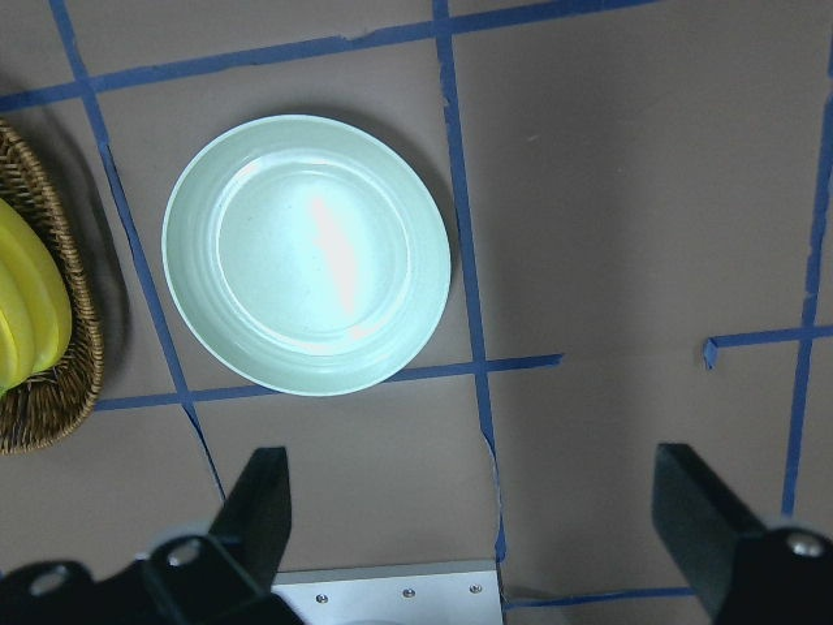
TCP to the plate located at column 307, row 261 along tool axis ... 276 millimeters
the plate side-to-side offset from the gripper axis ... left 101 millimeters
